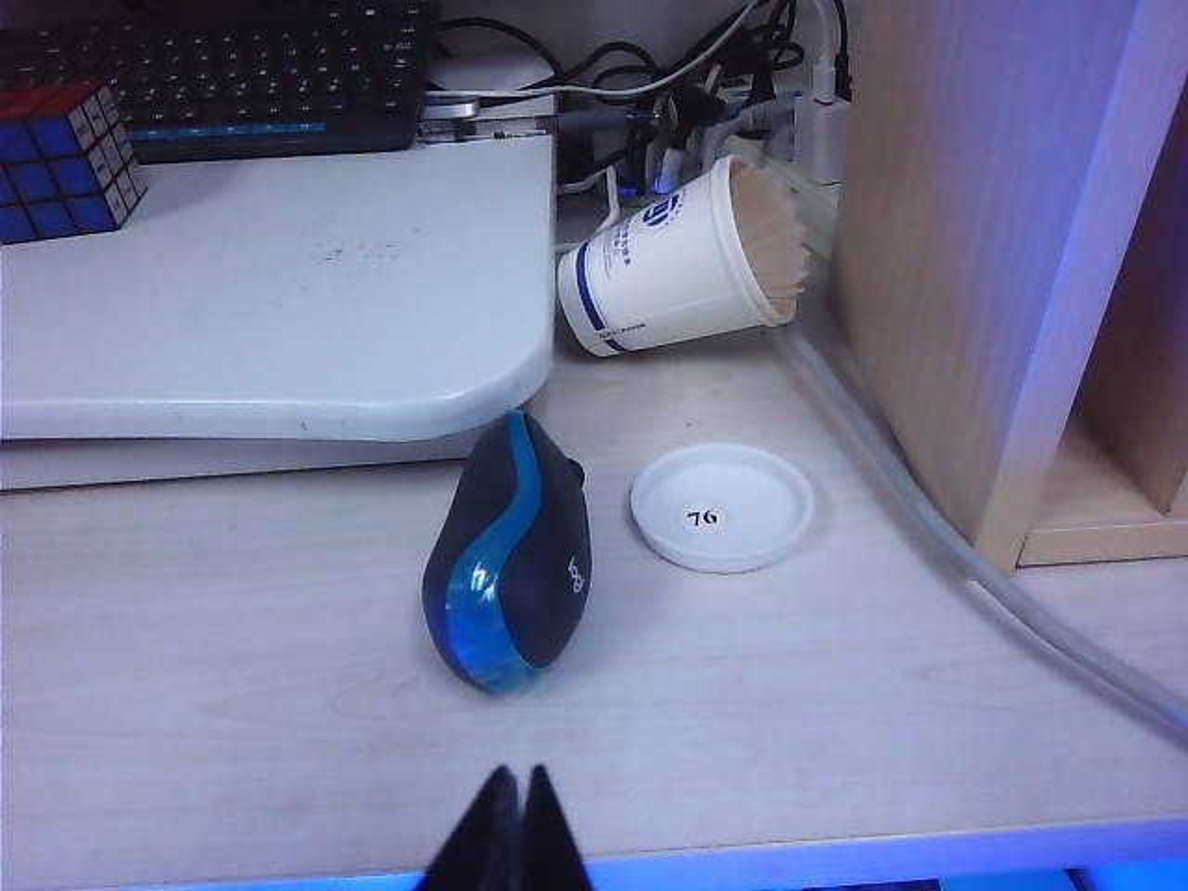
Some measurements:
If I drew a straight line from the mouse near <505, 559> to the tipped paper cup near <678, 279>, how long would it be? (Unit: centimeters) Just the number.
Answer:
16.6
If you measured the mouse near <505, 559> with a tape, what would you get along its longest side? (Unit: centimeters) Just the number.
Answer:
8.1
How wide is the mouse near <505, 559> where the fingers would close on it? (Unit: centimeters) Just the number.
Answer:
5.0
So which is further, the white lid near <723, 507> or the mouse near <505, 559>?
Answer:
white lid
